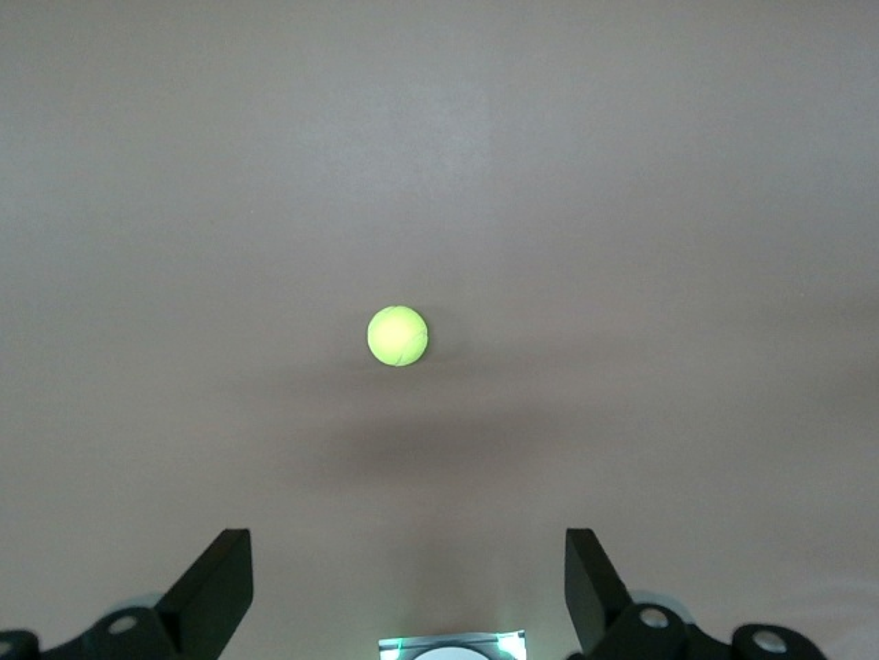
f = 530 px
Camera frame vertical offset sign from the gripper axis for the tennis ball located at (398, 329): Up.
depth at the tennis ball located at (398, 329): 57 cm.
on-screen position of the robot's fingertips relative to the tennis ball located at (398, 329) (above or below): Below.
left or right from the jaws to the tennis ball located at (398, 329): Left.
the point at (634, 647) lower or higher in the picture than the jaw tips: Lower.
